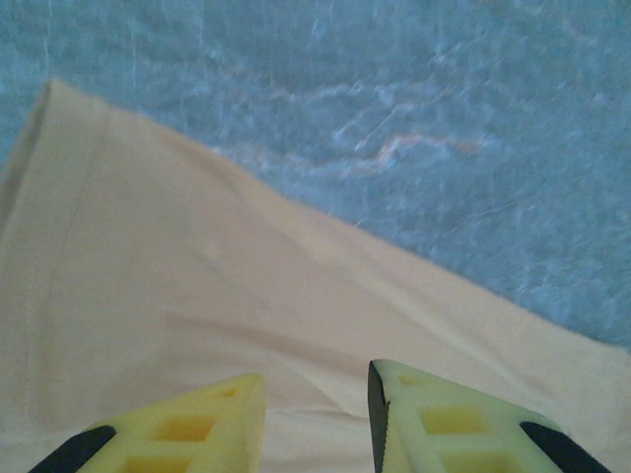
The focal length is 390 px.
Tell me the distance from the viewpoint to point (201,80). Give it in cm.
Around 15.5cm.
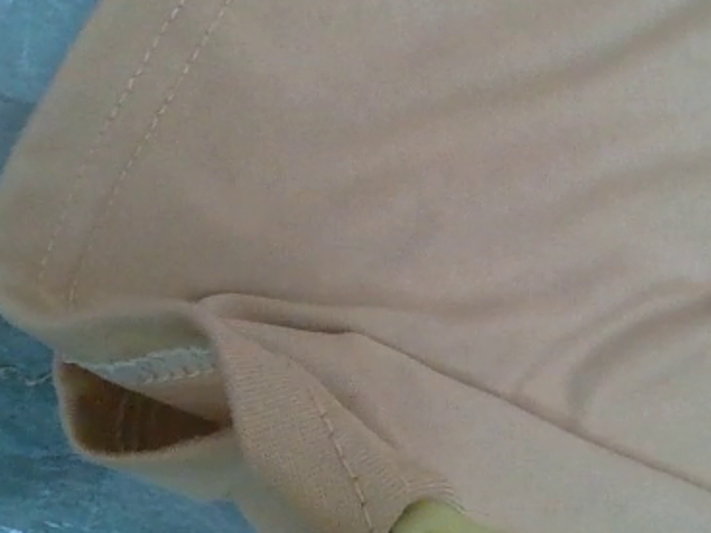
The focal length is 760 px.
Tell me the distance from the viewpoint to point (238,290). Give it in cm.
Around 13.9cm.
